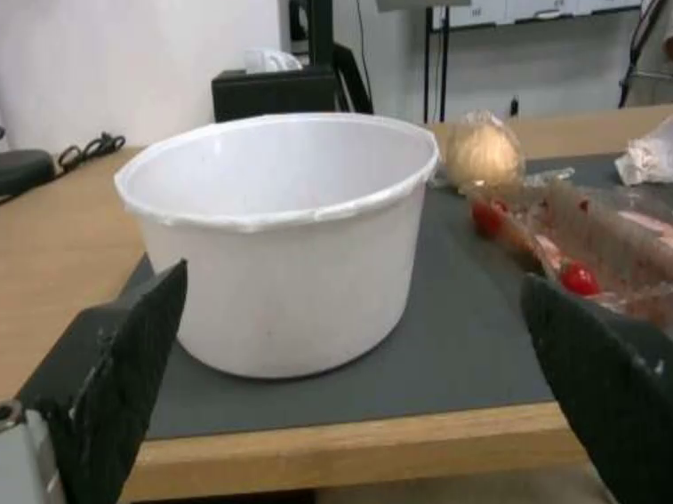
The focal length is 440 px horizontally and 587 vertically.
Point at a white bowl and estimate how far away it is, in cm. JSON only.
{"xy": [283, 233], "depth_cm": 23.6}
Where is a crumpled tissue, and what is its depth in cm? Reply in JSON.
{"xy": [654, 151], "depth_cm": 50.0}
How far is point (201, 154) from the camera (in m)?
0.391
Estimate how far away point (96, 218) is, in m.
0.543
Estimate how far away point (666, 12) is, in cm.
180.5
